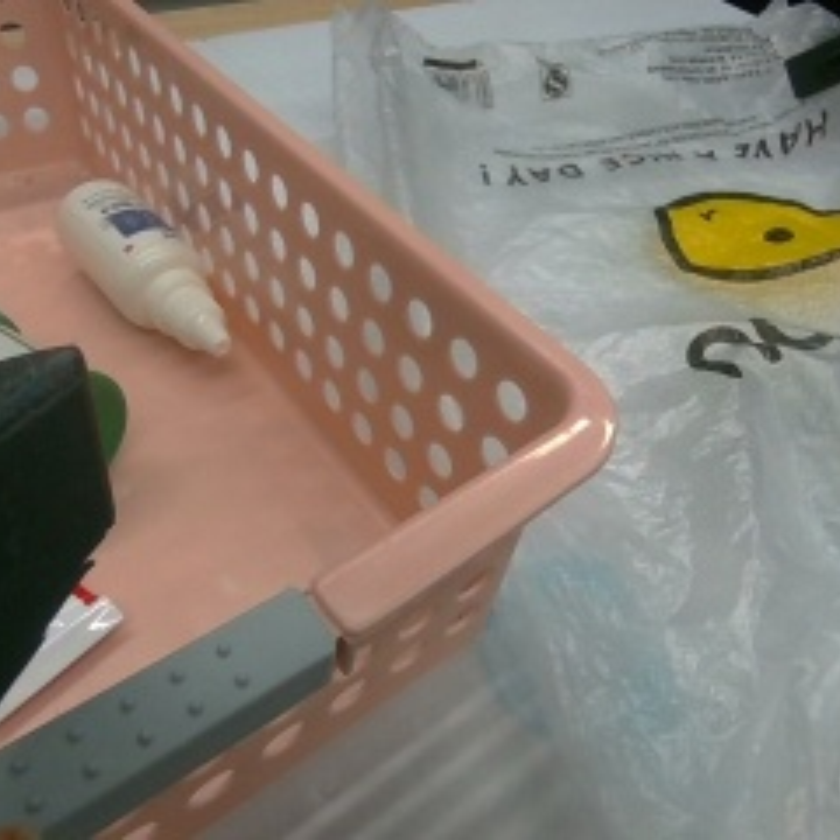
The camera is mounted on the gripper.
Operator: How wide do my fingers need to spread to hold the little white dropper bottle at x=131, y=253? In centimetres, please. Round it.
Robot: 3 cm.
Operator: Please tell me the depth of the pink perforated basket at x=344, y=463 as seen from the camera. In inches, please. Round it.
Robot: 9 in.
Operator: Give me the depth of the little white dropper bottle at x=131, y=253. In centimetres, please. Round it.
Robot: 23 cm.
